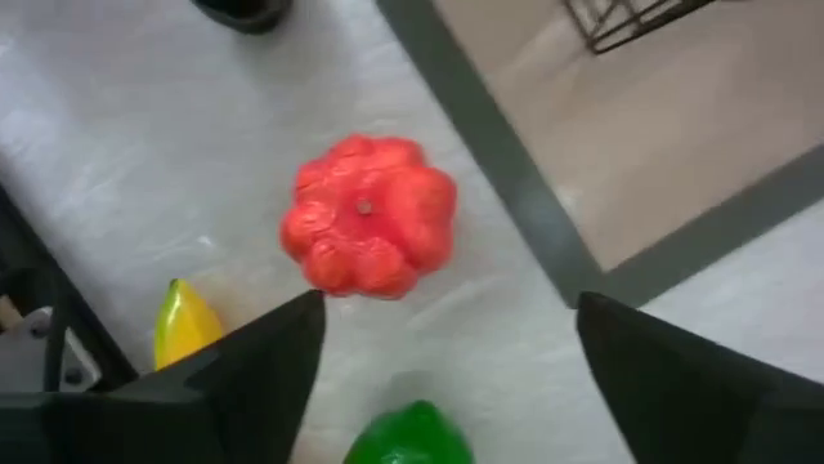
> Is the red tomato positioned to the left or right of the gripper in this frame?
left
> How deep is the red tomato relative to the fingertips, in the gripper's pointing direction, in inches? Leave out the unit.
2.3
